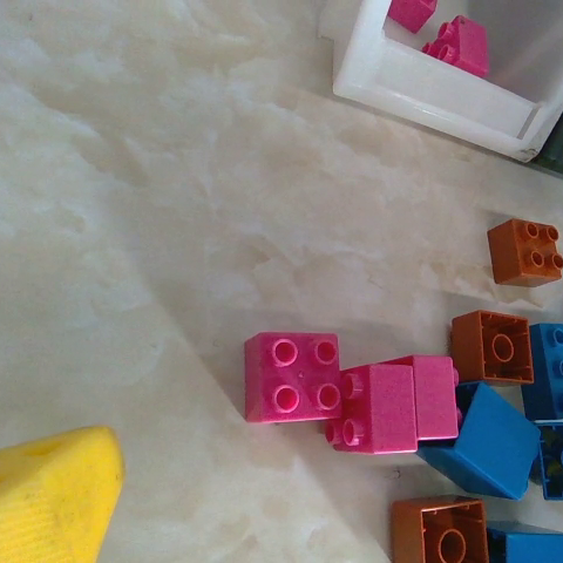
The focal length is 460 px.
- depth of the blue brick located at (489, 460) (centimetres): 18
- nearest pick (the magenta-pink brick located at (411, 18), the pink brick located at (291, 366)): pink brick
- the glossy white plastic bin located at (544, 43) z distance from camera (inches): 10
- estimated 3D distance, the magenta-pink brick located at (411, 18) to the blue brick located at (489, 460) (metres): 0.24
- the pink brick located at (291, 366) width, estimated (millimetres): 35
